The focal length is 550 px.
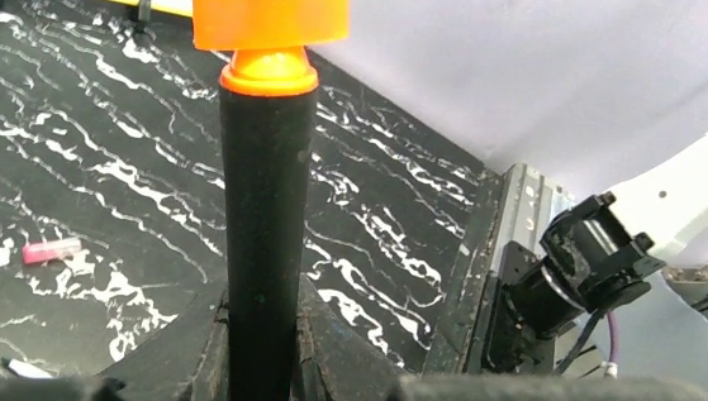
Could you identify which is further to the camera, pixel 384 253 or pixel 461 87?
pixel 461 87

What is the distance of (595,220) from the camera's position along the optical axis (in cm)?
50.9

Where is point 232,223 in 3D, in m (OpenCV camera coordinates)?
(-0.022, 0.004, 0.096)

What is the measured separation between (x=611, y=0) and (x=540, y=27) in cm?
7.7

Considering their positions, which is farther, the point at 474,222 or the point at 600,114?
the point at 600,114

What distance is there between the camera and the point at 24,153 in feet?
1.357

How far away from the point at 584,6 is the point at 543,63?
0.078 meters

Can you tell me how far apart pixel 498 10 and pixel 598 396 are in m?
0.746

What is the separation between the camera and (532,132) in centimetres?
79.2

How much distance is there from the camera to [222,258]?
0.447m

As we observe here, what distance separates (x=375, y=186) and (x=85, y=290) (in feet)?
1.134

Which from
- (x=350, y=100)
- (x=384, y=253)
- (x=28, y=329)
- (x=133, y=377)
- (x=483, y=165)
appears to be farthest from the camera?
(x=483, y=165)

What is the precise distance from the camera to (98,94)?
503 millimetres

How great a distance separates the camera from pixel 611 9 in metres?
0.689

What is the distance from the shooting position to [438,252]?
60.1 cm

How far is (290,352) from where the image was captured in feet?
0.365

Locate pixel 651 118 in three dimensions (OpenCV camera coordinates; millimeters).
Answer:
(365, -102, 743)

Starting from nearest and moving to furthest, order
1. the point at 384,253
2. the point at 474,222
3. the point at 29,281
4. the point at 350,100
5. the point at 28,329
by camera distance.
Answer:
the point at 28,329 < the point at 29,281 < the point at 384,253 < the point at 474,222 < the point at 350,100

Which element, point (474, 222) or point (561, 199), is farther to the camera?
point (561, 199)

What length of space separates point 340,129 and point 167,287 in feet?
1.091

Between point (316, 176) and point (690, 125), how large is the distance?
18.82 inches

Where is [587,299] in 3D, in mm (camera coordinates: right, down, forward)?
(203, 88, 516)

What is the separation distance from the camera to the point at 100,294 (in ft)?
1.208
